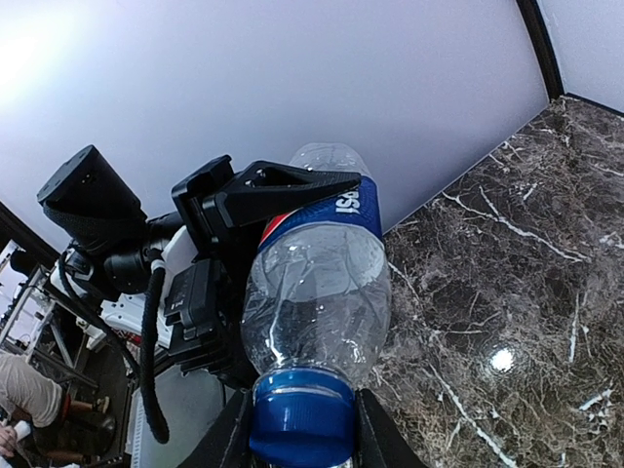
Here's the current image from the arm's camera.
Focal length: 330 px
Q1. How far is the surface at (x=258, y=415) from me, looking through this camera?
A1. 7.9 cm or so.

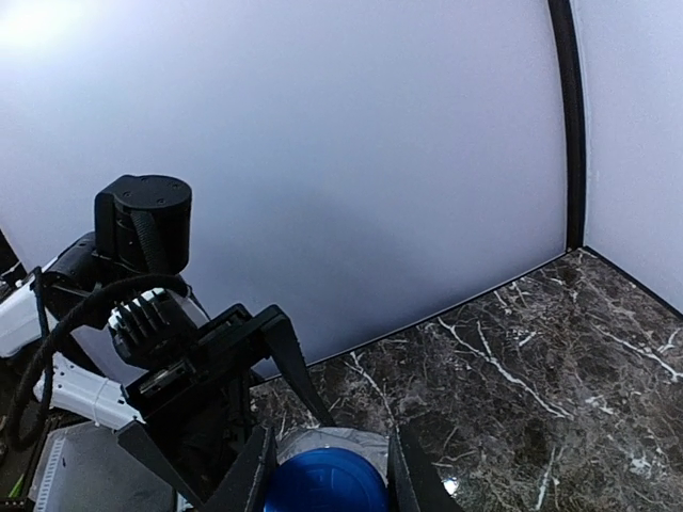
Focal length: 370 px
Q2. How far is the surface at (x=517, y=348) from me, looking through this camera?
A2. 49.9 cm or so.

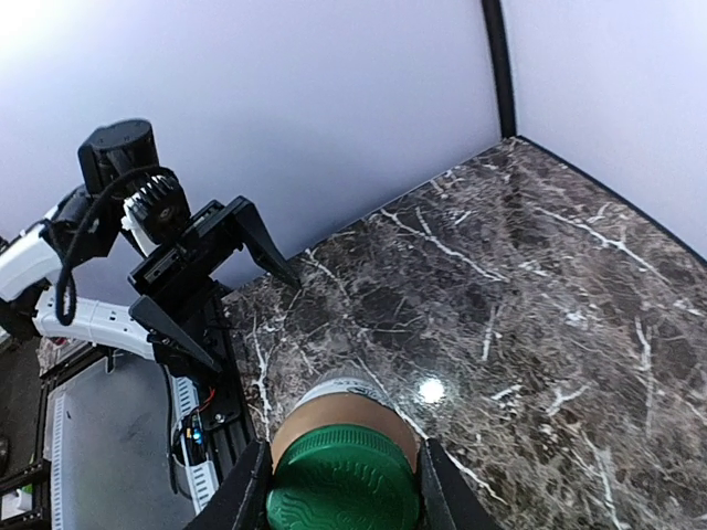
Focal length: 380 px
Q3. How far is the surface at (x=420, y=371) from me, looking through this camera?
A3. 47.7 cm or so.

